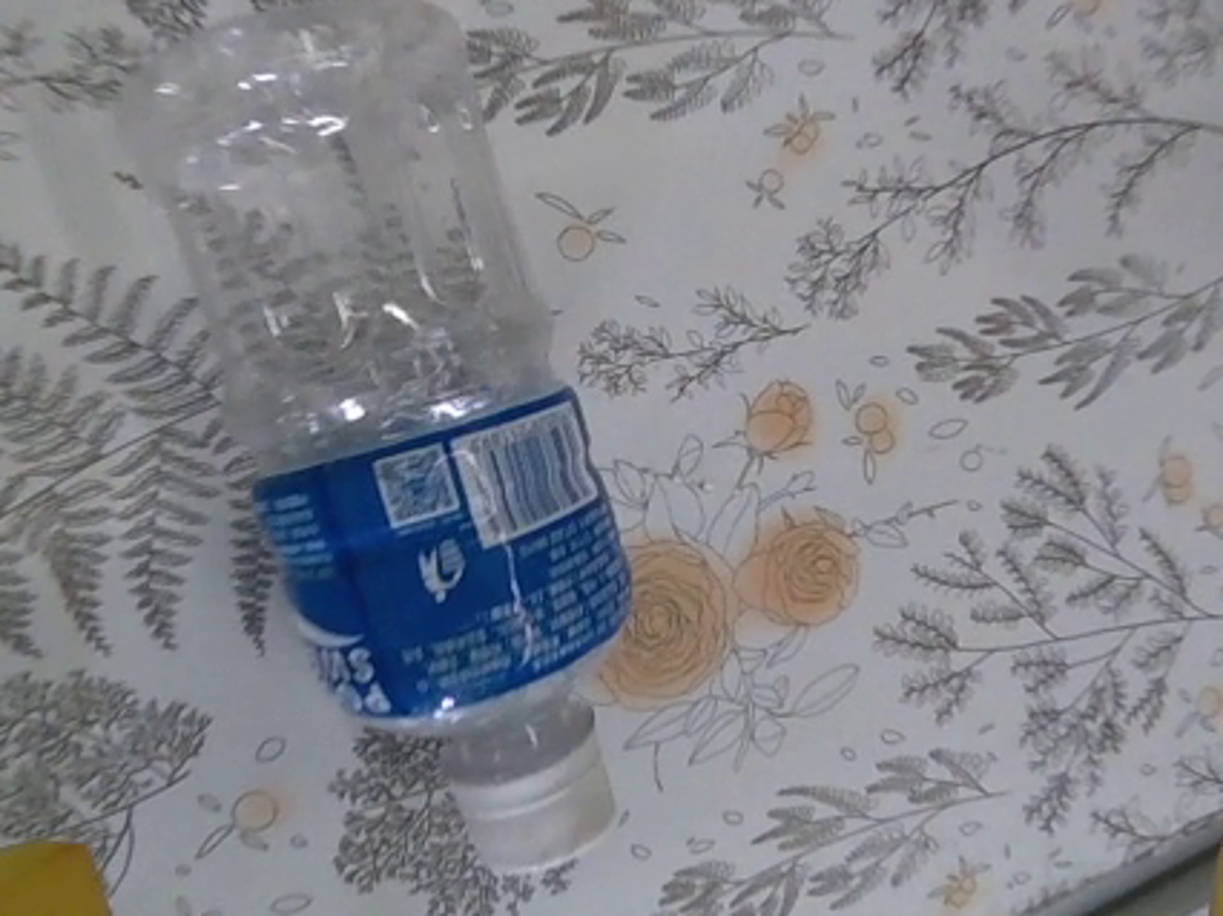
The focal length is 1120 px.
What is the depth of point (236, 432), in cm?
22.6
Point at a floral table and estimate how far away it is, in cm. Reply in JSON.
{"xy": [1080, 363], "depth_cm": 30.5}
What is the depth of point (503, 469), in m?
0.19
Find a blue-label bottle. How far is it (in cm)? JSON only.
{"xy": [406, 435], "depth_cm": 18.7}
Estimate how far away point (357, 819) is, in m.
0.25
